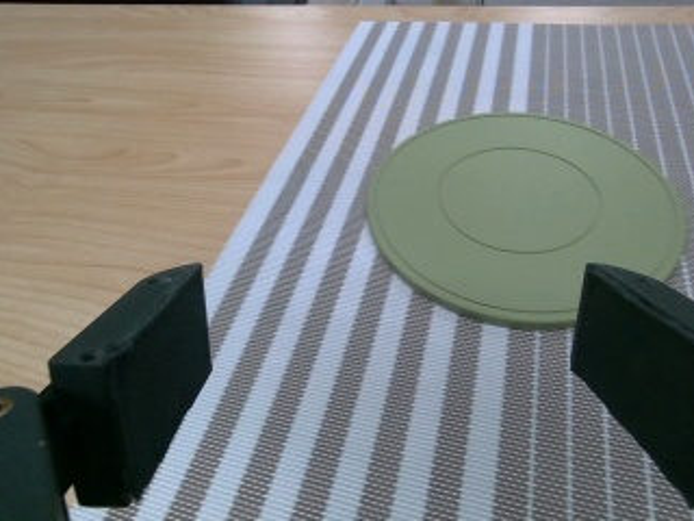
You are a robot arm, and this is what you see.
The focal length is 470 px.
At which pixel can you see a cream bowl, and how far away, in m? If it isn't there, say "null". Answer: null
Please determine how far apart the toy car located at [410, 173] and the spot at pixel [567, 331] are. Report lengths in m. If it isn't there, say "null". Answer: null
